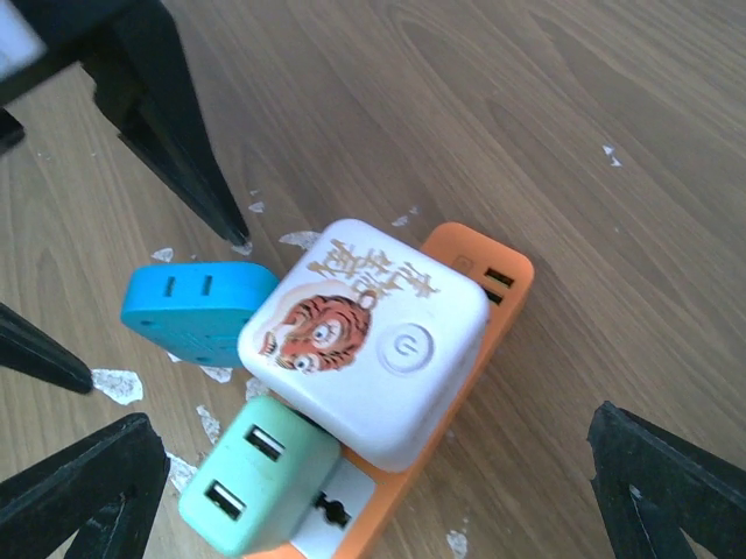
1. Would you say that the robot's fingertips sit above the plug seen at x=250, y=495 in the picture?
Yes.
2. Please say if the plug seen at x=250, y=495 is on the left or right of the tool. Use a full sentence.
The plug seen at x=250, y=495 is positioned to the gripper's left.
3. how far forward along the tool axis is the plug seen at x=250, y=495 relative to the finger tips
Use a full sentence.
The approach-axis offset between the TCP and the plug seen at x=250, y=495 is 1.5 cm.
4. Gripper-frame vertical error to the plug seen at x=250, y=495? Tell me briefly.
Go 3.6 cm down.
